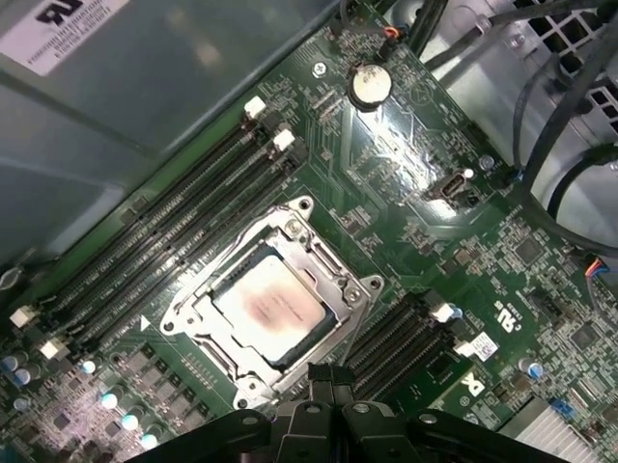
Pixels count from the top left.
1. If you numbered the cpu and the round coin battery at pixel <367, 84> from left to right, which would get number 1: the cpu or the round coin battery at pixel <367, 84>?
the cpu
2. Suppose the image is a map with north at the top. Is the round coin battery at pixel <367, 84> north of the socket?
yes
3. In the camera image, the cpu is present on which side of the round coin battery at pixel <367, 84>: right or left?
left
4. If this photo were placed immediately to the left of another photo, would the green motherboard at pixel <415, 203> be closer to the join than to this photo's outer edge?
yes
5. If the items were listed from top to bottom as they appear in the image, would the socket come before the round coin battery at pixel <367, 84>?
no
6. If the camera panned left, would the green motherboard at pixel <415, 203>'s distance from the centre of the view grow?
yes
